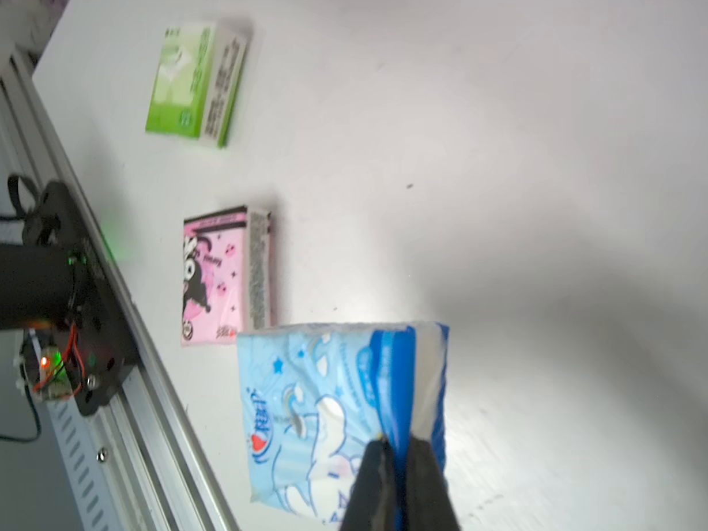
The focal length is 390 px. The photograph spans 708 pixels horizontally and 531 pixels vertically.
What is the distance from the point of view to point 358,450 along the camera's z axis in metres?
0.101

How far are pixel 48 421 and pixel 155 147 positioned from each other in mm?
233

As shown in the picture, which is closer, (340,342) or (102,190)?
(340,342)

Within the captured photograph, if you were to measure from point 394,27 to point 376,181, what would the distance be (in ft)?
0.266

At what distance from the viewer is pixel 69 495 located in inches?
13.00

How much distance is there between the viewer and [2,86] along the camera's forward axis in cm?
45.9

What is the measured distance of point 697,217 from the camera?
135 mm

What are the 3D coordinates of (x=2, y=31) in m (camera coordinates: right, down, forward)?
(-0.384, -0.241, 0.447)

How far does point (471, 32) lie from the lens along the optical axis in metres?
0.183

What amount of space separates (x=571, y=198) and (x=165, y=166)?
276 mm

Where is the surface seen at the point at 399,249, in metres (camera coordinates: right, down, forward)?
(0.024, -0.008, 0.198)

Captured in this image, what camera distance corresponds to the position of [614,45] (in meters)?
0.151

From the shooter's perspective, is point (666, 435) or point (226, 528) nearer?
point (666, 435)

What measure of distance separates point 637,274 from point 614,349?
29 mm

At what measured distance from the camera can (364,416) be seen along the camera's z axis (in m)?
0.100

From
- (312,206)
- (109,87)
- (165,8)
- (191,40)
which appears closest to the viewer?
(312,206)

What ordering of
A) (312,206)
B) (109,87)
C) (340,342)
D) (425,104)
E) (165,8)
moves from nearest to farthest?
(340,342)
(425,104)
(312,206)
(165,8)
(109,87)

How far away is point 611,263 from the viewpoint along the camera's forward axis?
0.489 ft

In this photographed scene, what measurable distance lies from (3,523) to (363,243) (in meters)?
0.415

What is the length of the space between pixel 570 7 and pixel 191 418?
0.303 m

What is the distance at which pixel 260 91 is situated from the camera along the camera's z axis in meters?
0.255

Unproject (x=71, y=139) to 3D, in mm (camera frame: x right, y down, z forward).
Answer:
(-257, -109, 373)

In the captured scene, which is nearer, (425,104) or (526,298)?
(526,298)
